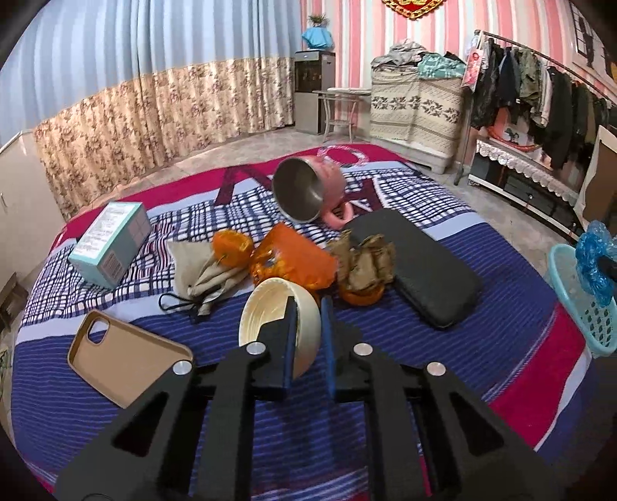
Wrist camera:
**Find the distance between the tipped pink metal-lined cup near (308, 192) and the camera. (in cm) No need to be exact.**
29 cm.

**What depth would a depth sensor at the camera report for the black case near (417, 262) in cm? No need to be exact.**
22 cm.

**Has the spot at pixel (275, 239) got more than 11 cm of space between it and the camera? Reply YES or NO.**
YES.

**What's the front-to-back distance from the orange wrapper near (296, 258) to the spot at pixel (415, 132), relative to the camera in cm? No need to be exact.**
146 cm.

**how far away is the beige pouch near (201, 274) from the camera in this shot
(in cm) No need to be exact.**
21 cm.

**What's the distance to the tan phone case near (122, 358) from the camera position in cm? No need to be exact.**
15 cm.

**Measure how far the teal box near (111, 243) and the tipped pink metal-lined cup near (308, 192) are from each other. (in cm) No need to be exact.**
25 cm.

